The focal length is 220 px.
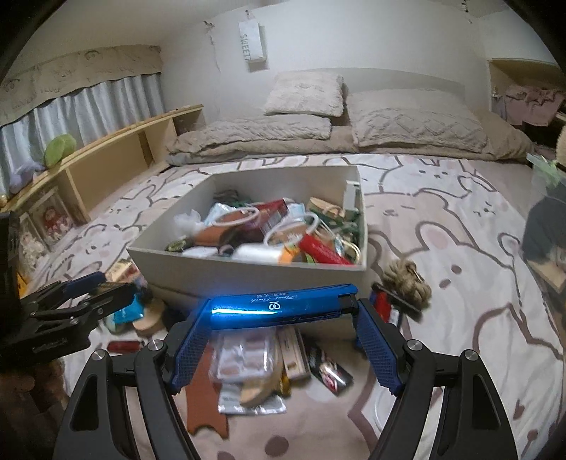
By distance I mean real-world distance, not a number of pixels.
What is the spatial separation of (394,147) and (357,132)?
0.17 meters

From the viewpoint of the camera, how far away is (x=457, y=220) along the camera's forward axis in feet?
1.18

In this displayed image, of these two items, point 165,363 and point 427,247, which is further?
point 427,247

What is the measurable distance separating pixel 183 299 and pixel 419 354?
285mm

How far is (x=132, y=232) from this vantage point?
0.54m

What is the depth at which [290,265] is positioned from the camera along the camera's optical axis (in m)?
0.18

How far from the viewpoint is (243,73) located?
1.03m

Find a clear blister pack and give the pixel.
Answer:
[244, 357]

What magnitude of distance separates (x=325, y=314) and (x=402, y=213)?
407 mm

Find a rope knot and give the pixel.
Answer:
(406, 281)

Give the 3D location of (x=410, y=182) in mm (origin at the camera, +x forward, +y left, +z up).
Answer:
(533, -356, 175)

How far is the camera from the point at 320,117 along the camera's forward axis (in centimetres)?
90.2

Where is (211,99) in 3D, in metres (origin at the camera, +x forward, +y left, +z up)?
(1.181, 0.497, 0.967)

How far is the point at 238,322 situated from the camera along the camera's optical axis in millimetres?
101

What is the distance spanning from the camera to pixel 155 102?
1105mm

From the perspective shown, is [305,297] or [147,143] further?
[147,143]

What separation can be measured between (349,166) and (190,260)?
30.3 centimetres

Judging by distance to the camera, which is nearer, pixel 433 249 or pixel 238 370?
pixel 238 370

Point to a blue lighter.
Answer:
[283, 304]

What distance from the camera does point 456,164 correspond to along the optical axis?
580mm

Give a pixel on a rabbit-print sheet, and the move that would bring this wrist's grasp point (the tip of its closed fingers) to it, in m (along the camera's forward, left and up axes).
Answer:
(460, 247), offset (0.173, -0.315, 0.029)
